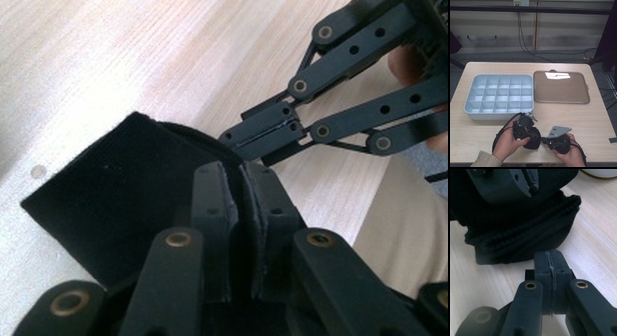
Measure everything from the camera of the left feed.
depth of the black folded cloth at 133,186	107 mm
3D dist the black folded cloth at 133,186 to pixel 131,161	9 mm
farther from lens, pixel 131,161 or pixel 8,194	pixel 8,194
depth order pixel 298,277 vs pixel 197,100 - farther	pixel 197,100
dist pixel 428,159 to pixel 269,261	1211 mm
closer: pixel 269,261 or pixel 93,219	pixel 269,261
